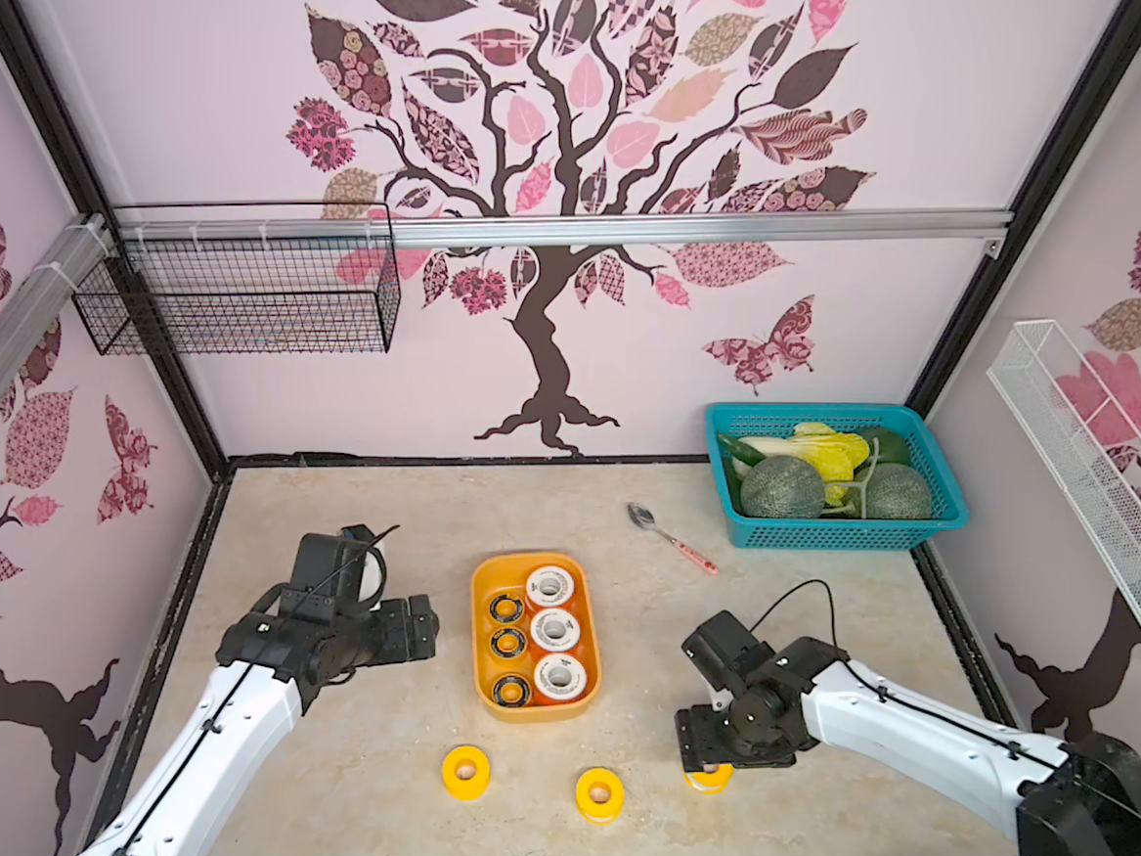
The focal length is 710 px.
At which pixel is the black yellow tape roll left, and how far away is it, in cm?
(507, 644), 100.2 cm
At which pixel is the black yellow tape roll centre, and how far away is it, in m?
(514, 690), 0.946 m
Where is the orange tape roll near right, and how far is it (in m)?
(557, 677), 0.929 m
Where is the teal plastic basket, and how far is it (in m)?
(789, 474), 1.027 m
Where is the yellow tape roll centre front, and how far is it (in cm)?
(608, 811), 84.8 cm
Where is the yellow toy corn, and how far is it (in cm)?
(837, 457), 110.9 cm
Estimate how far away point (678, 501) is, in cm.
118.6
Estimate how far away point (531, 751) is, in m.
0.906
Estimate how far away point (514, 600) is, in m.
1.030
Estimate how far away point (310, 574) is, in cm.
62.0
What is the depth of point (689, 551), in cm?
110.4
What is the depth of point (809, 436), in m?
1.172
